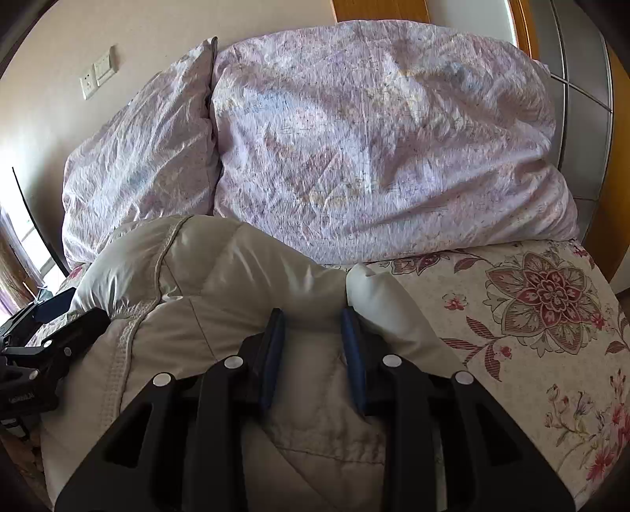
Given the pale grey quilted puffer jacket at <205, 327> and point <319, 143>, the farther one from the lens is point <319, 143>.
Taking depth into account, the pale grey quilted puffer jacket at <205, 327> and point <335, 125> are 22.6cm apart.
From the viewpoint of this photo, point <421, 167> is 23.8cm away.
